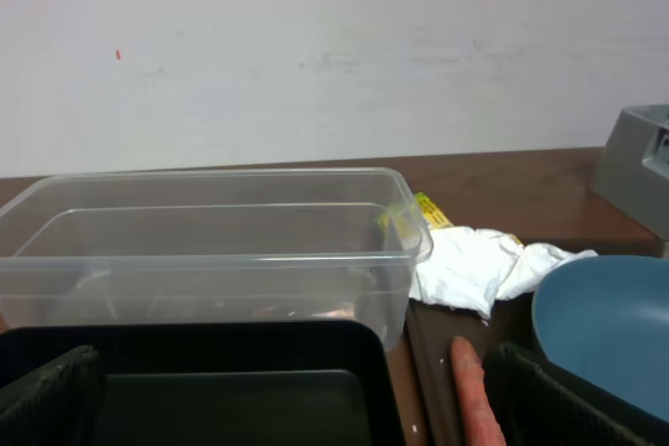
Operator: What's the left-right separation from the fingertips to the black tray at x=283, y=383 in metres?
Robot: 0.008 left
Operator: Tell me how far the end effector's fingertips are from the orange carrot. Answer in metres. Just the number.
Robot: 0.186
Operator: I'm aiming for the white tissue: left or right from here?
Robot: right
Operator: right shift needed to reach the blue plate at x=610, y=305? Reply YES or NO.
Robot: YES
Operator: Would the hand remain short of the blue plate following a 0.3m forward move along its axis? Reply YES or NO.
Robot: NO
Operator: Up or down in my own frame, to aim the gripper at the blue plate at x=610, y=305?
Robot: down
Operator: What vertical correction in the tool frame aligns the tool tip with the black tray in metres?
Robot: 0.150 down
